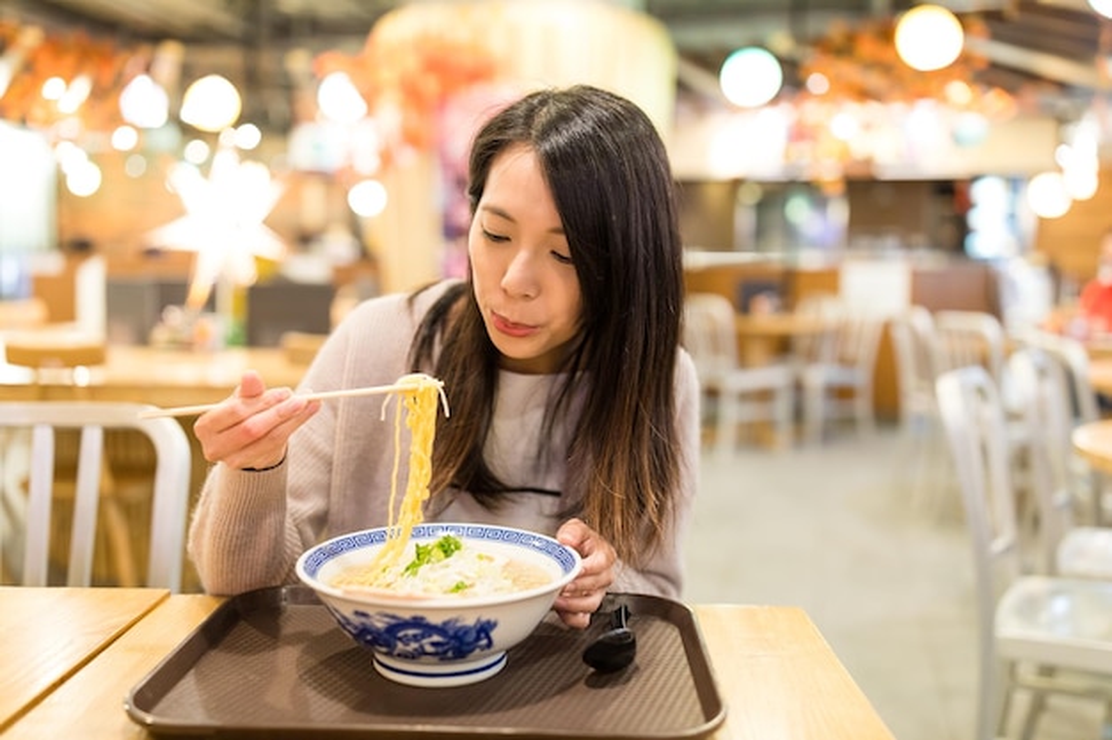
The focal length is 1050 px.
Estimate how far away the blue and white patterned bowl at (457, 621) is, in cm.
93.4
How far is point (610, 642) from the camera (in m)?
1.021
